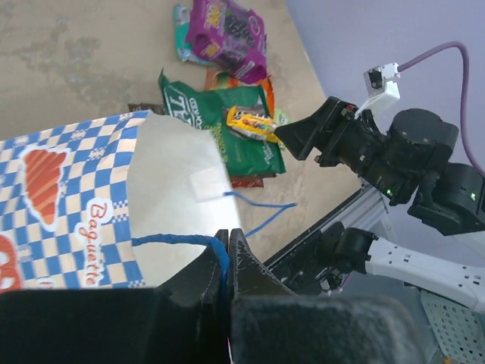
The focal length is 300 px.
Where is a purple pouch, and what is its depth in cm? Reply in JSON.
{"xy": [226, 36], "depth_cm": 55.2}
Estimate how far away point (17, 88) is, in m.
0.444
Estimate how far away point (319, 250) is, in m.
0.683
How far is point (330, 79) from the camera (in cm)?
81.8
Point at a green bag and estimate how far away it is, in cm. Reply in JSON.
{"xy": [246, 157], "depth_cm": 54.9}
